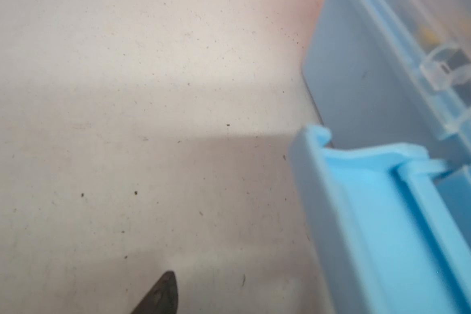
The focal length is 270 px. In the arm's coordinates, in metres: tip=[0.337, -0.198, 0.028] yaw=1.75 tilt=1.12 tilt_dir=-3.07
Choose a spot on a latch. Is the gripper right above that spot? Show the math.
Latch: pixel (416, 231)
Going straight down, the gripper lands at: (249, 297)
Error right in the picture ≈ 0.032 m
Error up in the picture ≈ 0.007 m
Picture right, in the arm's axes = (cos(yaw), sin(yaw)) = (cos(1.75), sin(1.75)) = (-0.178, 0.984)
Picture up, in the arm's axes = (-sin(yaw), cos(yaw)) = (-0.984, -0.178)
Move = error right × picture right + error up × picture up = 0.032 × (-0.178, 0.984) + 0.007 × (-0.984, -0.178) = (-0.013, 0.030) m
Target = tip + move = (0.337, -0.198) + (-0.013, 0.030) = (0.324, -0.168) m
Distance to move = √((-0.013)² + 0.030²) = 0.033 m
Lined up (within 0.02 m)? 0.033 ≥ 0.02, so no
